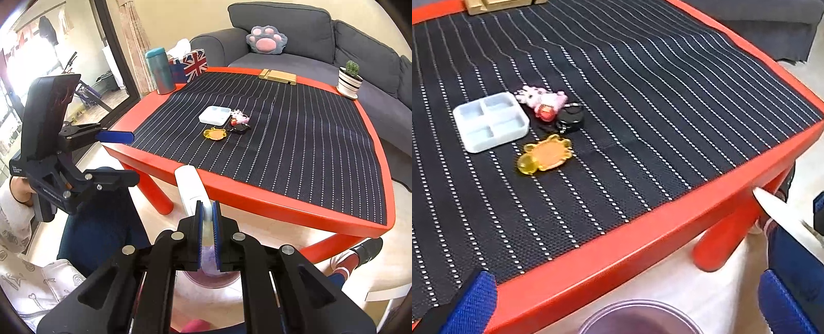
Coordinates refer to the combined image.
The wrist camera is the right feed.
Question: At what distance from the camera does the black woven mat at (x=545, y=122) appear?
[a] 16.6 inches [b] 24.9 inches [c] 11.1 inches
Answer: [c] 11.1 inches

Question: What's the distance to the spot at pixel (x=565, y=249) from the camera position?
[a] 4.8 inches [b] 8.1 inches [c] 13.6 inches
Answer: [b] 8.1 inches

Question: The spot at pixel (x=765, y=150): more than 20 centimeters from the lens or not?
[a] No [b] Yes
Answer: [b] Yes

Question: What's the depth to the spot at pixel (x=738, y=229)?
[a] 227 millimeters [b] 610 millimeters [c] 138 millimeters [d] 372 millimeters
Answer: [b] 610 millimeters

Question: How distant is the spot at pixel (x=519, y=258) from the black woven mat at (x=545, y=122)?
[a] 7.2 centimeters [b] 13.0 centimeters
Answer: [b] 13.0 centimeters

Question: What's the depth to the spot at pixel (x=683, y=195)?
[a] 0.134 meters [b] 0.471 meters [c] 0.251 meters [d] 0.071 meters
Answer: [c] 0.251 meters

